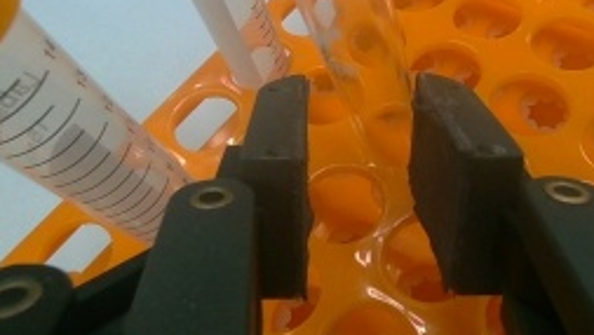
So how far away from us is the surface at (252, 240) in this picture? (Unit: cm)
about 6.2 centimetres
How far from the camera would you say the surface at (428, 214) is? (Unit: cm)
about 8.8 centimetres
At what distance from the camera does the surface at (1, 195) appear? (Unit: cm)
about 20.5 centimetres
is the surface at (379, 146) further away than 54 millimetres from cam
yes
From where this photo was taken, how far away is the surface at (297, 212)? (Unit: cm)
about 7.4 centimetres
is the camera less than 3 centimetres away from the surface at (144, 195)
no
